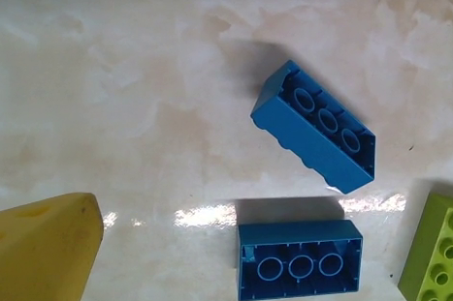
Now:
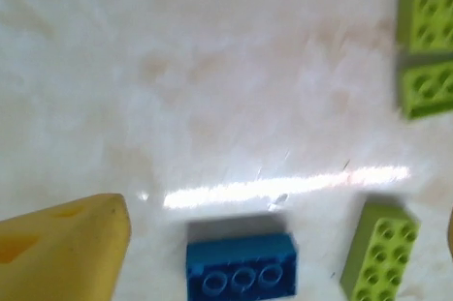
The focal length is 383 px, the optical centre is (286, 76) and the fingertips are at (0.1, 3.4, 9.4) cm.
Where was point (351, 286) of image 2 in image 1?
[415, 288]
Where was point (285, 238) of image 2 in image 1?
[348, 224]
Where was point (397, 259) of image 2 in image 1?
out of view
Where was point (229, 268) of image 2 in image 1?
[286, 253]
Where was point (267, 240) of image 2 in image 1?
[327, 225]
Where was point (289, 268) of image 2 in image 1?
[352, 258]
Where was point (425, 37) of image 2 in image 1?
out of view
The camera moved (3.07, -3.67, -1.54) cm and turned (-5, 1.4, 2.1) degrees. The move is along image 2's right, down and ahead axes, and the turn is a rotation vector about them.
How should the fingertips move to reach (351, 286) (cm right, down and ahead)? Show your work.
Match in image 1: (415, 288)
Lens distortion: small
Without the rotation = (415, 288) rotated by (5, -1.4, -2.1) degrees = (406, 240)
Disparity in x = 406 - 351 = 55 px
Pixels from centre = 406 - 286 = 120 px
Depth = (focal length * move right - pixels from centre * move ahead) / disparity = (383 * 3.07 - 120 * (-1.54)) / 55 = (1175.81 - (-184.8)) / 55 = 1360.61 / 55 = 24.7 cm
Right of the camera ≈ 4.2 cm
Down from the camera ≈ 13.7 cm
From the fingertips = (right, down, depth) - fingertips = (4.2, 13.7, 24.7) - (0.1, 3.4, 9.4) = (4.1, 10.3, 15.3) cm
If I closed now, would that point be between the fingertips? no
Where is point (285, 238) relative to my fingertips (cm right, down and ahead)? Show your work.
Match in image 1: (348, 224)
Lens distortion: small
Without the rotation = (348, 224) rotated by (5, -1.4, -2.1) degrees = (341, 184)
Disparity in x = 341 - 285 = 56 px
Pixels from centre = 341 - 286 = 55 px
Depth = (focal length * move right - pixels from centre * move ahead) / disparity = (383 * 3.07 - 55 * (-1.54)) / 56 = (1175.81 - (-84.7)) / 56 = 1260.51 / 56 = 22.5 cm
Right of the camera = (x - centre x) * depth / focal length = (285 - 286) * 22.5 / 383 = -0.1 cm
Down from the camera = (y - centre y) * depth / focal length = (238 - 76) * 22.5 / 383 = 9.5 cm
From the fingertips = (right, down, depth) - fingertips = (-0.1, 9.5, 22.5) - (0.1, 3.4, 9.4) = (-0.2, 6.1, 13.1) cm
If I closed now, would that point be between the fingertips? no
